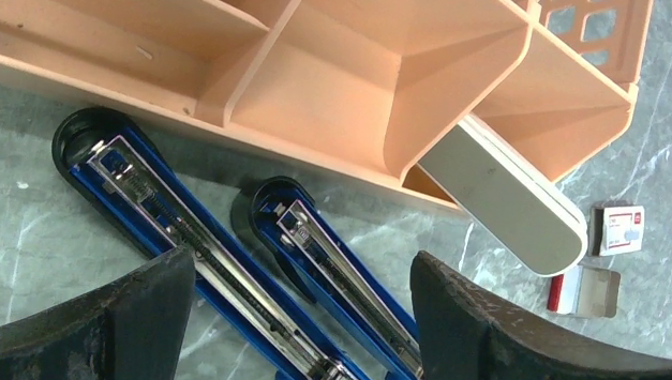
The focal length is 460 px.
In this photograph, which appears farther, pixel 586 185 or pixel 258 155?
pixel 586 185

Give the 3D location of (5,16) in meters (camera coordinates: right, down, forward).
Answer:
(-0.100, -0.052, 0.136)

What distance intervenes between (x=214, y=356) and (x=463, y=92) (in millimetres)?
147

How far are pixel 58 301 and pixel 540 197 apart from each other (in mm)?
191

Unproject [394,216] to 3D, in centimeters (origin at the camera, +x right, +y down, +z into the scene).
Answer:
(3.1, 1.4, 24.8)

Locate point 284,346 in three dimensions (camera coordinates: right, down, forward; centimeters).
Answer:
(-2.1, 6.4, 18.8)

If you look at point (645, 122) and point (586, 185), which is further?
point (645, 122)

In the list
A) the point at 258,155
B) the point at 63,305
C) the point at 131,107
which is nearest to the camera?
the point at 63,305

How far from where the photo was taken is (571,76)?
192 mm

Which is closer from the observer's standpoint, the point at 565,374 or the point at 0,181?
the point at 565,374

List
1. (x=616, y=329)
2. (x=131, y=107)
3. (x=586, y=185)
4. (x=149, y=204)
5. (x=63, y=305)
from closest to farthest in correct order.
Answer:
(x=63, y=305) → (x=131, y=107) → (x=149, y=204) → (x=586, y=185) → (x=616, y=329)

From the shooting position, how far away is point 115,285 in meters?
0.105

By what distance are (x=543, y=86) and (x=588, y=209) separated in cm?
20.3

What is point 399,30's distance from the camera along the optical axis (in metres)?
0.184

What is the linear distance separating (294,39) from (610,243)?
1.040 feet

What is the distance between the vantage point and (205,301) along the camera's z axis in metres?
0.190

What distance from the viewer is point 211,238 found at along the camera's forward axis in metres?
0.169

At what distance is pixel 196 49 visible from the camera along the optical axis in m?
0.160

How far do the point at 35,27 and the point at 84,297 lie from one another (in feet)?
0.307

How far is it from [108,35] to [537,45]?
15.1 cm

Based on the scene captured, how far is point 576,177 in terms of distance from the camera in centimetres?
35.4

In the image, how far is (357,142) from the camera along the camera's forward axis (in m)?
0.197

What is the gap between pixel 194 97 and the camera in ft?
0.560
